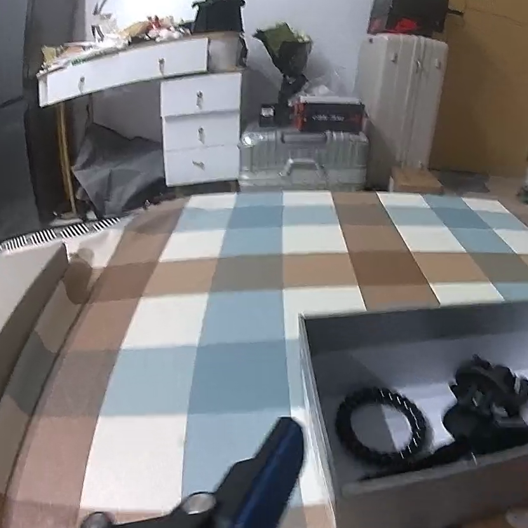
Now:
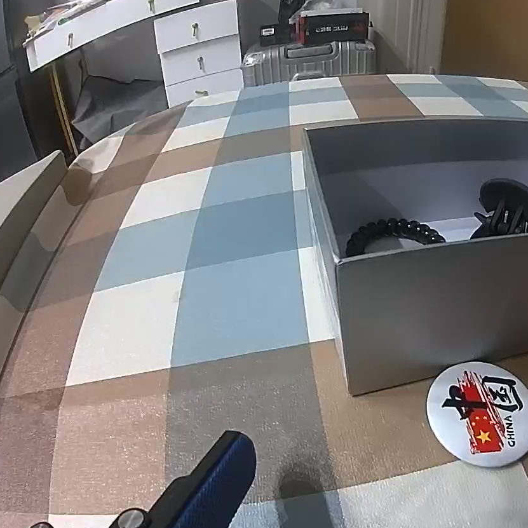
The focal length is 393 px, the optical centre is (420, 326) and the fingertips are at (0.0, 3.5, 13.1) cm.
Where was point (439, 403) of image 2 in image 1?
out of view
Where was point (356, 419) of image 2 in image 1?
out of view
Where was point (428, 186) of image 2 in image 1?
[409, 357]
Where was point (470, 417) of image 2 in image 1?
out of view
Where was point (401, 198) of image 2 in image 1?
[383, 368]
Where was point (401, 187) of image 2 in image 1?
[384, 359]
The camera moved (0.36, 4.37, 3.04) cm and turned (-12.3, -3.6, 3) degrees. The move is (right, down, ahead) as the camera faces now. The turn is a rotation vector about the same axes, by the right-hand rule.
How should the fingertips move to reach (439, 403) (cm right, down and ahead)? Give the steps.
Same point in image 1: out of view, so can't triangulate
Depth: about 13.5 cm
Right of the camera = (x - centre x) * depth / focal length = (439 - 420) * 13.5 / 393 = 0.7 cm
Down from the camera = (y - centre y) * depth / focal length = (403 - 326) * 13.5 / 393 = 2.6 cm
From the fingertips = (right, down, depth) - fingertips = (0.7, 2.6, 13.5) - (0.0, 3.5, 13.1) = (0.7, -0.9, 0.4) cm
Between the fingers? maybe
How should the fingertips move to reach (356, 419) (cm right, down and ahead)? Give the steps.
Same point in image 1: out of view, so can't triangulate
Depth: about 13.6 cm
Right of the camera = (x - centre x) * depth / focal length = (356 - 420) * 13.6 / 393 = -2.2 cm
Down from the camera = (y - centre y) * depth / focal length = (419 - 326) * 13.6 / 393 = 3.2 cm
From the fingertips = (right, down, depth) - fingertips = (-2.2, 3.2, 13.6) - (0.0, 3.5, 13.1) = (-2.2, -0.3, 0.5) cm
Between the fingers? maybe
